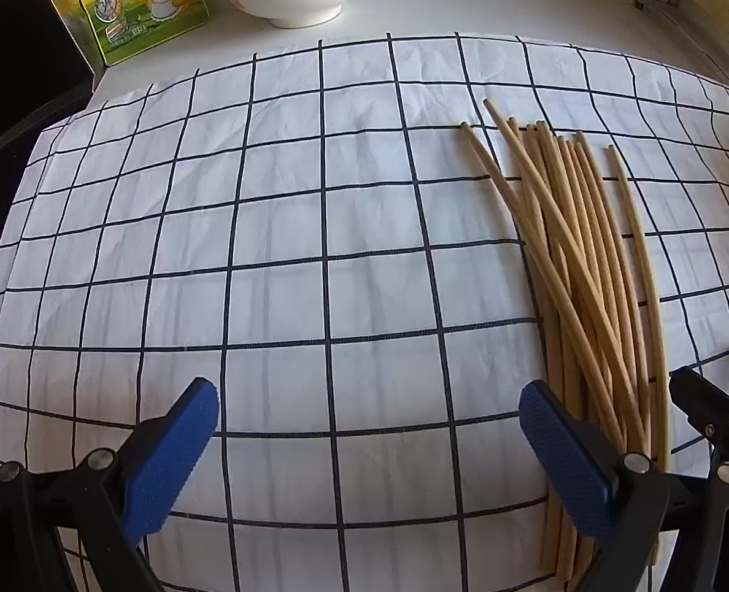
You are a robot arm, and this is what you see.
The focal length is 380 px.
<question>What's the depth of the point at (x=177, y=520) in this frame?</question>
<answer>That's 13.0 cm.</answer>
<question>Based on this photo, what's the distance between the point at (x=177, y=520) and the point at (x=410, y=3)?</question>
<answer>My estimate is 41.2 cm.</answer>
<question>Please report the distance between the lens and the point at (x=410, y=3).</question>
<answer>Looks like 26.7 cm.</answer>
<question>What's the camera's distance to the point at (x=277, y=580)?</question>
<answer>The point at (x=277, y=580) sits about 12.0 cm away.</answer>
